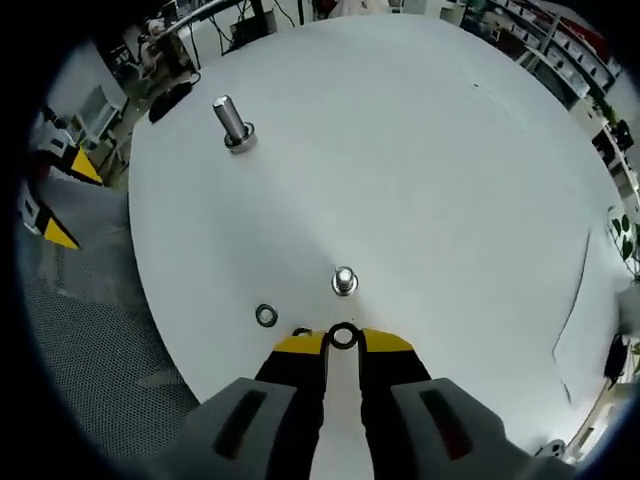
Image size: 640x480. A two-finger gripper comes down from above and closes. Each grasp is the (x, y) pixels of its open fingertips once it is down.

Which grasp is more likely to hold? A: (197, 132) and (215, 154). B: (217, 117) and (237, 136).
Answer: B

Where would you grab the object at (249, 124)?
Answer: [[205, 142], [261, 106]]

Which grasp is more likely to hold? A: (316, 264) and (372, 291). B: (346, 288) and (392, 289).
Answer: A

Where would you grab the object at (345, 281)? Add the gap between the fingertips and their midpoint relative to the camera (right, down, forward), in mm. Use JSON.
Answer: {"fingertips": [[322, 280], [368, 278]], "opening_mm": 35, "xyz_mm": [8, 31, 159]}

